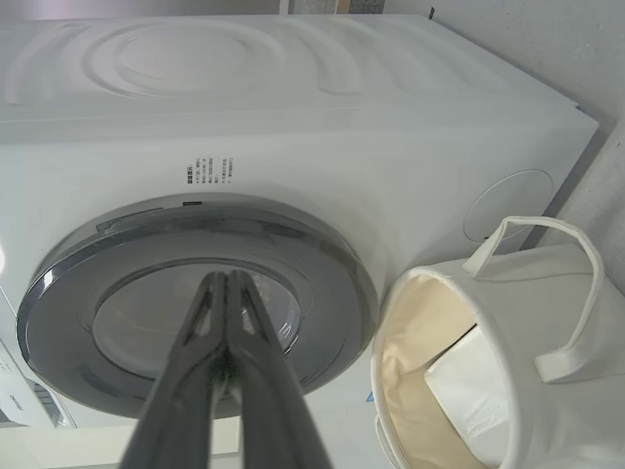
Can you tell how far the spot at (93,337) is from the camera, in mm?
518 mm
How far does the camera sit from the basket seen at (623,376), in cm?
42.5 cm
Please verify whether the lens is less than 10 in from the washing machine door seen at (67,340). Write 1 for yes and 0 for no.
0
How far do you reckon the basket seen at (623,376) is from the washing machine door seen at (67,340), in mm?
611 mm
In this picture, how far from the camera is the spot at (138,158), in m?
0.367 m
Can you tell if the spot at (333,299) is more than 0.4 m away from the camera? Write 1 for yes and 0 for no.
1
